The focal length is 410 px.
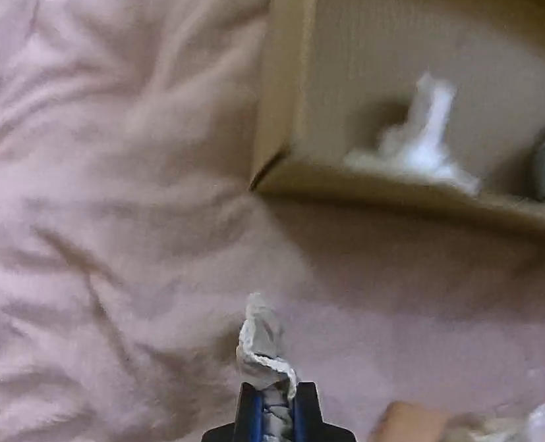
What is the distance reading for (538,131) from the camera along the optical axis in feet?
0.69

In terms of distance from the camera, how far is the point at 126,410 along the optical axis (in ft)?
0.45

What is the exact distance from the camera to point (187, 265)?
158 millimetres

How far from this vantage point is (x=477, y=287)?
179mm

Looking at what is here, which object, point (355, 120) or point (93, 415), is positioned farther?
point (355, 120)

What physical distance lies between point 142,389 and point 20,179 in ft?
0.37

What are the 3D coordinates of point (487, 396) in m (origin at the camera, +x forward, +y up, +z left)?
(0.158, -0.079, -0.102)

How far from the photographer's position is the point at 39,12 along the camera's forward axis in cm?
20.1

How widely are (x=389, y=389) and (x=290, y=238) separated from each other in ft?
0.25

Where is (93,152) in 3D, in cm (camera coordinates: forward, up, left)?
(17.0, 3.3, 8.0)

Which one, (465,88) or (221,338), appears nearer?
(221,338)

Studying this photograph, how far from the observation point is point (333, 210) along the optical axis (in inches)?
7.07

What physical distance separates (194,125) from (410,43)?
125 millimetres

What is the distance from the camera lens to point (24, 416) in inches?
5.03

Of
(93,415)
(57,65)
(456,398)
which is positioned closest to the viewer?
(93,415)

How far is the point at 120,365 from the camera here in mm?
141

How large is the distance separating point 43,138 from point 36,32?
0.284ft

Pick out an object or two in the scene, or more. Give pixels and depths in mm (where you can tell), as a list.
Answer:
- grey lace-edged cloth (263, 343)
- open cardboard box (472, 207)
- pink bedspread (70, 207): 157 mm
